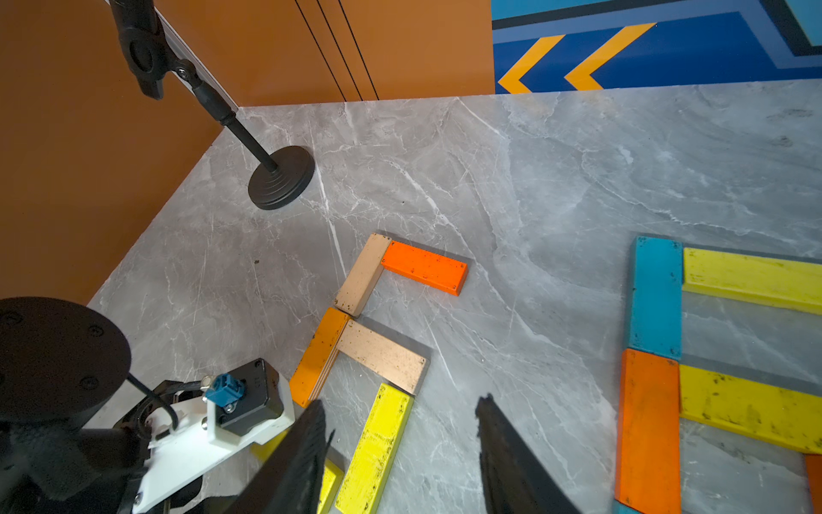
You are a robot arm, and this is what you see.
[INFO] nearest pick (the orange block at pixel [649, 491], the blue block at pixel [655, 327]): the orange block
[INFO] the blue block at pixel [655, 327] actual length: 9cm
